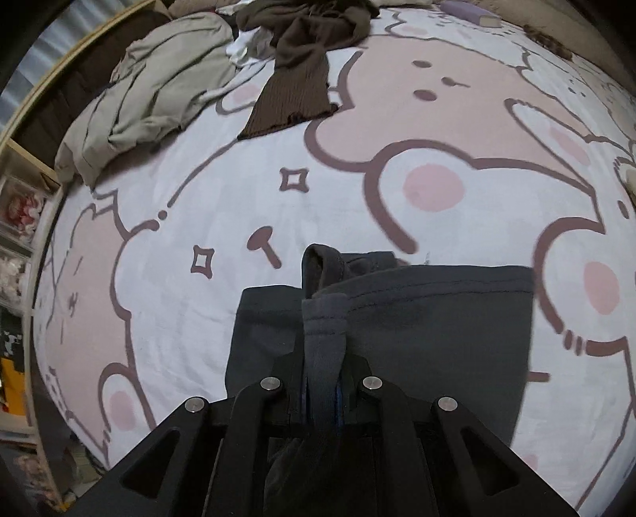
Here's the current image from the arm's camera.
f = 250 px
Q1. Figure out whether the spot at (291, 78) or the spot at (407, 387) is nearer the camera.
A1. the spot at (407, 387)

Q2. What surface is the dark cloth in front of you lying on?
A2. It is on a bed covered with a white sheet printed with pinkish-beige and white cartoon animals.

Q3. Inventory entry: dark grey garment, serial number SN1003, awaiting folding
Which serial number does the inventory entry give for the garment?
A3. The entry gives the serial number SN1003.

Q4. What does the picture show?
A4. Black gripper jaws are pinching a piece of dark grey cloth over a bed with a cartoon animal print, with rumpled clothes near the far side and shelves on the left.

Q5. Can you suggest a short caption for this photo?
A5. A gripper holds dark grey fabric above a bed with a cartoon-patterned sheet.

Q6. farther from camera: the bedsheet at (326, 199) or the grey garment at (429, 330)?
A6. the bedsheet

Q7. Estimate the distance that separates the bedsheet at (326, 199) and the grey garment at (429, 330).
A7. 4.3in

